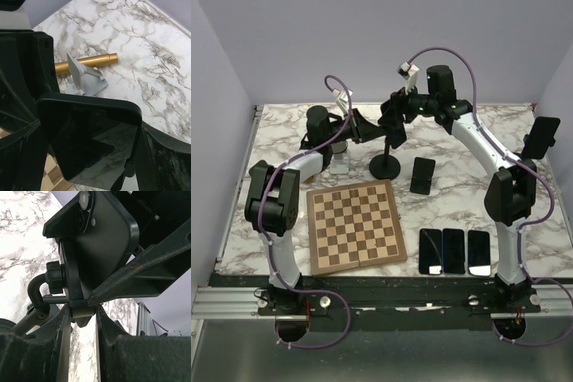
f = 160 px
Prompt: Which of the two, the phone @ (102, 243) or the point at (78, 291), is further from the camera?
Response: The point at (78, 291).

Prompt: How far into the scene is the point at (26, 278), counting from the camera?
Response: 36.7 centimetres.

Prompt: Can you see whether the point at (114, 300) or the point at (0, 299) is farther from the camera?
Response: The point at (114, 300).

